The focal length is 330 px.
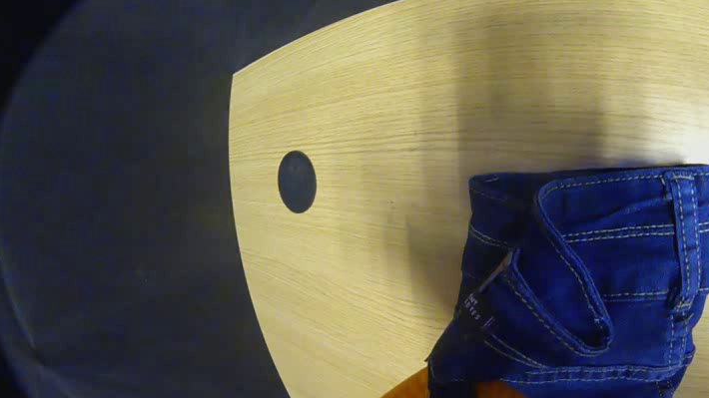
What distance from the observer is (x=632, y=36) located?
9.6 cm

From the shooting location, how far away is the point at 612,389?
3.12 inches

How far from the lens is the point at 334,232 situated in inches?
10.35

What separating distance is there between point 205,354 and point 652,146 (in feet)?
1.547

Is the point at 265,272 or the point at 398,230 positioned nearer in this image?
the point at 398,230

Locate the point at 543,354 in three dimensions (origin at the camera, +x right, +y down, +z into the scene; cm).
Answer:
(7.2, 7.0, 9.5)

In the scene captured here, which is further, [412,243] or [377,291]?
[377,291]

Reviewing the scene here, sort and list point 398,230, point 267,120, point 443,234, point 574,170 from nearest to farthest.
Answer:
point 574,170 → point 443,234 → point 398,230 → point 267,120

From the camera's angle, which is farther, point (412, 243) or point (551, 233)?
point (412, 243)

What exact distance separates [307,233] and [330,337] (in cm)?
12.3

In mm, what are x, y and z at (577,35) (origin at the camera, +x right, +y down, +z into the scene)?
(106, -107, 118)

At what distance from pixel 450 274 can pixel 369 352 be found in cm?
13.5

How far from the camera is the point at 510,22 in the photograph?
0.470ft

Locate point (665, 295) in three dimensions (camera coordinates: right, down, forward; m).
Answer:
(0.123, 0.042, 0.077)

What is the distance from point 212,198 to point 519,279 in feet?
1.177

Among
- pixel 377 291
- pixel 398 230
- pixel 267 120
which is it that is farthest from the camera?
pixel 267 120

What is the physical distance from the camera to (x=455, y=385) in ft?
0.345

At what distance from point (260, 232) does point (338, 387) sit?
0.223 m

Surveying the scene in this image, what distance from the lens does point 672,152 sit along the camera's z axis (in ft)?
0.304

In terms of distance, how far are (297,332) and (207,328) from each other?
0.120 m

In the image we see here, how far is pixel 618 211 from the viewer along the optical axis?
0.320 ft

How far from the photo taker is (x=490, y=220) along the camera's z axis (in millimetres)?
152

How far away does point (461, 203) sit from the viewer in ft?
0.588
